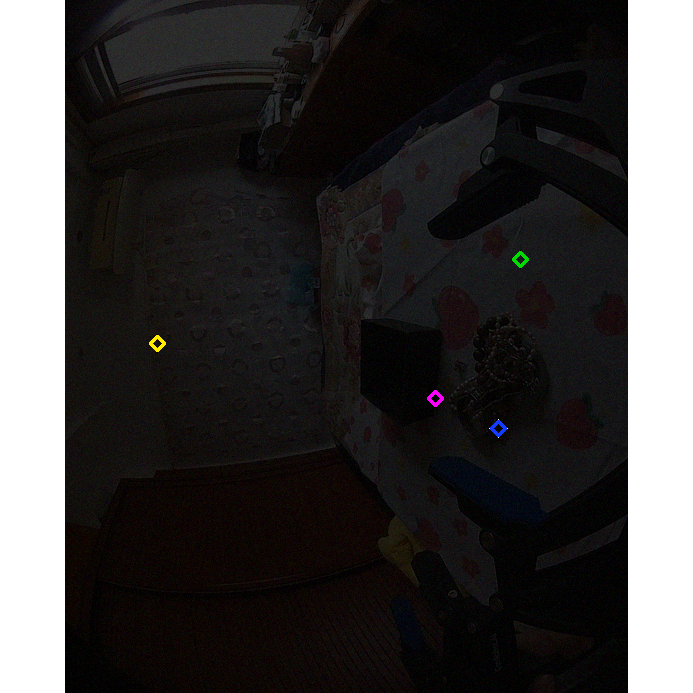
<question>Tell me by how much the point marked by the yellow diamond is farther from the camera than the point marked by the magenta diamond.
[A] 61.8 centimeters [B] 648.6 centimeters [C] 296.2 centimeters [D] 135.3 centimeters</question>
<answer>D</answer>
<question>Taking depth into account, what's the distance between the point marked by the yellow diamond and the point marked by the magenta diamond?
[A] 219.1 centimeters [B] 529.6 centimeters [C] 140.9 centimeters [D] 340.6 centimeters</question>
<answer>A</answer>
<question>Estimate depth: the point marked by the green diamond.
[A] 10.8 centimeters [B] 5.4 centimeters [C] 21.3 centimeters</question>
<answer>C</answer>
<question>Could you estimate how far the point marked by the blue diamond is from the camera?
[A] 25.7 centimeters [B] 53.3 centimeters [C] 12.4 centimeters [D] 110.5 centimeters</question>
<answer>A</answer>
